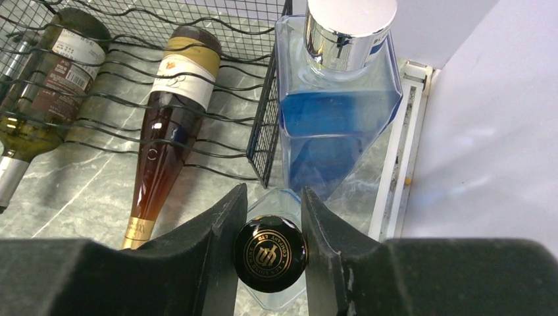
Looking at the dark wine bottle near (171, 123) and the blue bottle near (339, 93), the one lying closer to the gripper's fingertips is the blue bottle.
For the black cap near (270, 243) to get to the dark wine bottle near (171, 123), it must be dragged across the image to the left.
the depth move for the dark wine bottle near (171, 123) to reach the black cap near (270, 243), relative to the camera, is closer
In this shot, the vertical image direction of the black cap near (270, 243) with respect to the dark wine bottle near (171, 123) is down.
